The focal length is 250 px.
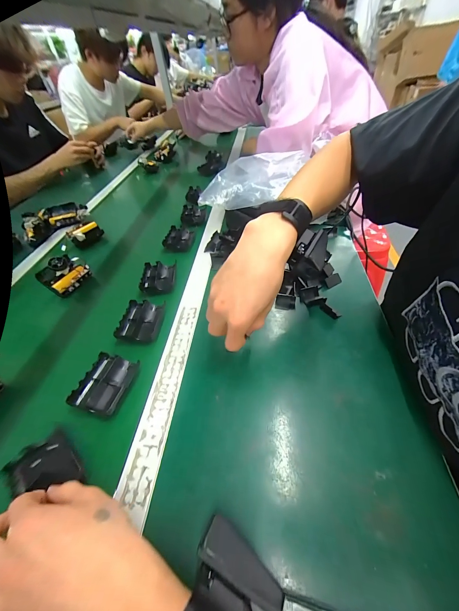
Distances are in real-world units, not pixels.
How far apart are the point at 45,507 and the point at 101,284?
0.454 metres

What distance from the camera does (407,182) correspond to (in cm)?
24.3

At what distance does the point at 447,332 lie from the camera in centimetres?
21.4

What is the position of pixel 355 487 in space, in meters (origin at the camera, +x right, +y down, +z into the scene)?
(0.126, 0.183, 0.247)

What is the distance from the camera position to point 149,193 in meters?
1.107

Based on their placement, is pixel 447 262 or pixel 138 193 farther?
pixel 138 193

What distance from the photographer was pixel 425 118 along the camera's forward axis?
0.227m

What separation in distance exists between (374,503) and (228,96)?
115.4cm

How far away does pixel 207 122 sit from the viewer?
3.146ft

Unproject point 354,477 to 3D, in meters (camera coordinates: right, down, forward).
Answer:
(0.129, 0.177, 0.253)

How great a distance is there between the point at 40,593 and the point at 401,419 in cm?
35.3

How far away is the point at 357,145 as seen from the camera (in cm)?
29.9

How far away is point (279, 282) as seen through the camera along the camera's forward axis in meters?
0.266

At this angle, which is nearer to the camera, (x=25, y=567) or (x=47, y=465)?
(x=25, y=567)

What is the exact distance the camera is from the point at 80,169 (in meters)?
1.069

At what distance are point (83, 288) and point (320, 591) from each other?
57.3 cm

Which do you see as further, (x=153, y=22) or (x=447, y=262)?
(x=153, y=22)

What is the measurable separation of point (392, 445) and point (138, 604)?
26.4 centimetres

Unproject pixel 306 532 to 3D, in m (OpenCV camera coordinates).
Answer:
(0.072, 0.213, 0.231)

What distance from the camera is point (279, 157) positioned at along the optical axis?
0.525 meters

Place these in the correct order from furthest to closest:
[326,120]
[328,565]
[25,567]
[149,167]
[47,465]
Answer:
[149,167] > [326,120] > [47,465] > [328,565] > [25,567]

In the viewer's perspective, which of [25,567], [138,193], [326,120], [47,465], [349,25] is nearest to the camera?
[25,567]

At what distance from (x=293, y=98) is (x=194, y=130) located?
452 mm
